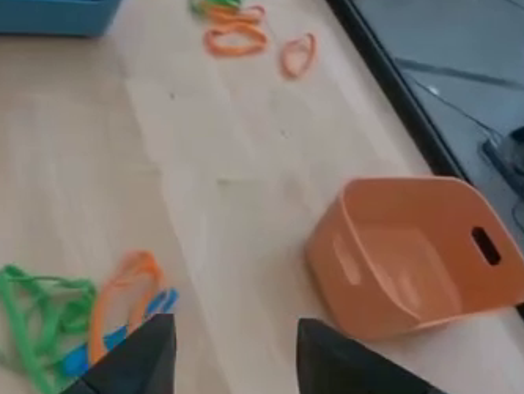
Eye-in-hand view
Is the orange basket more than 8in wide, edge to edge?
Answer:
No.
